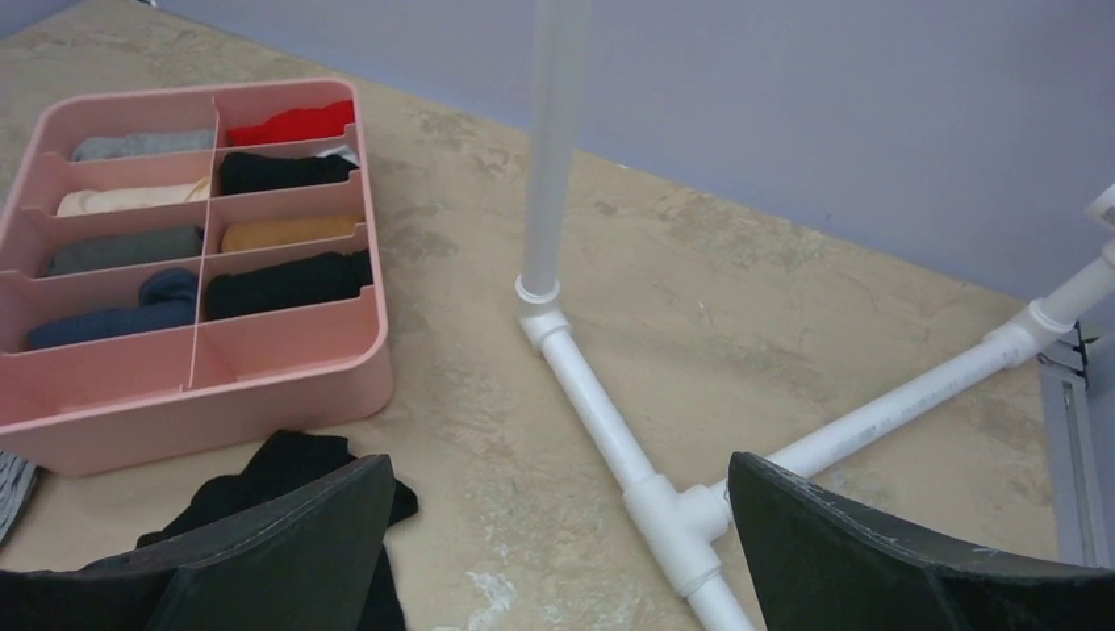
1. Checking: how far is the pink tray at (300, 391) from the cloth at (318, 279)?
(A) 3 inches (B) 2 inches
(A)
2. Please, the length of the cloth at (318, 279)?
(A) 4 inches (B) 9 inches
(A)
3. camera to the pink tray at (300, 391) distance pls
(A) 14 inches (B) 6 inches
(A)
